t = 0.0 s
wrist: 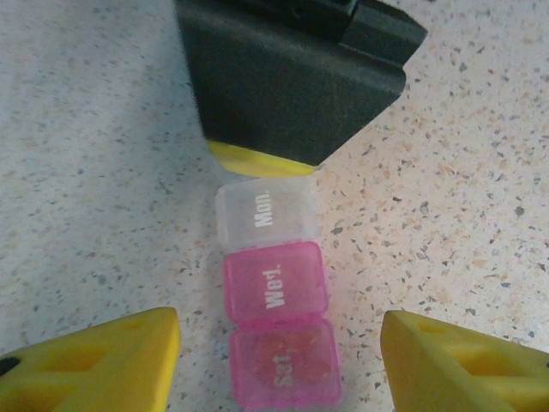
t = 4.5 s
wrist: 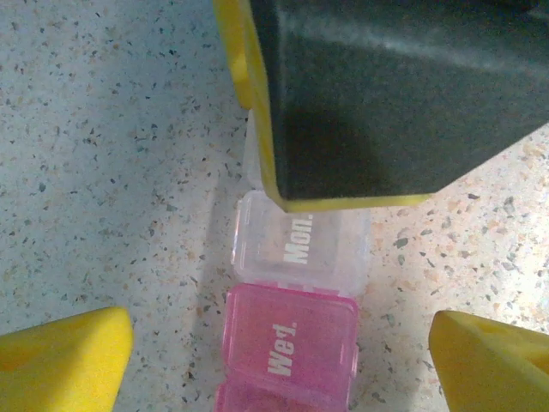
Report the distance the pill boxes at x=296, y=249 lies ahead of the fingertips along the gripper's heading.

0.033 metres

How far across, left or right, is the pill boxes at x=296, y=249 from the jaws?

0.006 metres to the right

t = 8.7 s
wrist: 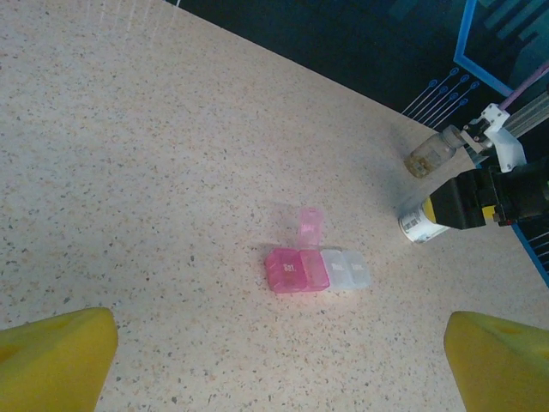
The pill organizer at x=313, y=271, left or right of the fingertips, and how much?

0.032 metres to the right

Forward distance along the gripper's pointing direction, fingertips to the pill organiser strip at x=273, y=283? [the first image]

0.032 metres

